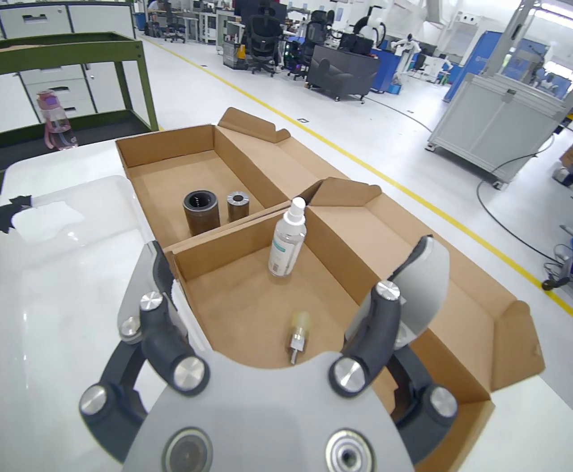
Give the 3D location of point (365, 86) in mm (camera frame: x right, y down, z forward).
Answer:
(1412, -2334, 3430)

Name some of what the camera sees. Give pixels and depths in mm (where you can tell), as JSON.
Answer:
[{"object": "glossy clear-plastic spray bottle", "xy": [287, 249]}, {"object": "large sleeve", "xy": [201, 216], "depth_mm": 321}, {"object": "cardboard box", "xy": [448, 312], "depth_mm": 294}, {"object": "glossy clear plastic bin", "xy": [57, 276]}, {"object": "bright metal fitting", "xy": [297, 337], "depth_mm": 262}]

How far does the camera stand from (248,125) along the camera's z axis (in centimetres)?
57.1

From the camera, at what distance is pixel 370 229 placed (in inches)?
15.75

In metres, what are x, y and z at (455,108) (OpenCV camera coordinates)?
(1.889, -1.277, 2.155)

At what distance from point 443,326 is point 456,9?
8540 millimetres

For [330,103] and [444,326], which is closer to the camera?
[444,326]

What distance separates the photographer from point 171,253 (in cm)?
26.9

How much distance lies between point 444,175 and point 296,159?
2.196 meters

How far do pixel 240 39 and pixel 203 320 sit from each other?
4.942 metres

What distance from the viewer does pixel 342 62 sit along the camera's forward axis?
2988 mm

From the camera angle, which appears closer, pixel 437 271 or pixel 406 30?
pixel 437 271

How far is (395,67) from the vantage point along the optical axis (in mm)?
3814

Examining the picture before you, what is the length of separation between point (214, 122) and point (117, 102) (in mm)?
789

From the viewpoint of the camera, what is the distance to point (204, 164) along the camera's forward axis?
1.676ft

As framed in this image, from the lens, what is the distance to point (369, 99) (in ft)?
12.483

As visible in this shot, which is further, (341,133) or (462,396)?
(341,133)

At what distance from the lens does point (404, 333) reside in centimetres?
8.1
